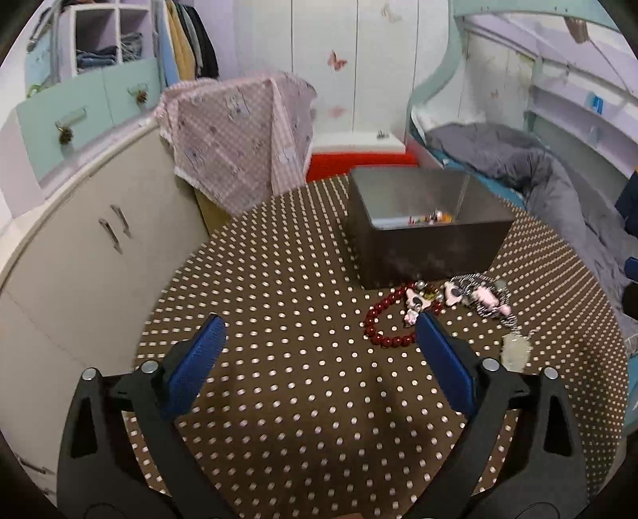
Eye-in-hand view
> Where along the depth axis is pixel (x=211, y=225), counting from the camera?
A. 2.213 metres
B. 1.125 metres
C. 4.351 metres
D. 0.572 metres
B
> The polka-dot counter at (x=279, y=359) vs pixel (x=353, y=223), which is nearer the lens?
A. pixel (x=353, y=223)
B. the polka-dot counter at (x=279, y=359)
B
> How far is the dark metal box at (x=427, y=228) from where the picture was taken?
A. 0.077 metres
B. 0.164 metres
B
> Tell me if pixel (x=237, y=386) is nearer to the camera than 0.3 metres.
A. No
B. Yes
B
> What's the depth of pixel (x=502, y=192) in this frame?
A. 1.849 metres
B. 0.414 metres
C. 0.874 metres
C
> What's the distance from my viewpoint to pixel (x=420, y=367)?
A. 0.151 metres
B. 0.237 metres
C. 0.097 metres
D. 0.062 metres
A
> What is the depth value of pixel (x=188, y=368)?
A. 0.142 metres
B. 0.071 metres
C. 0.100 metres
B
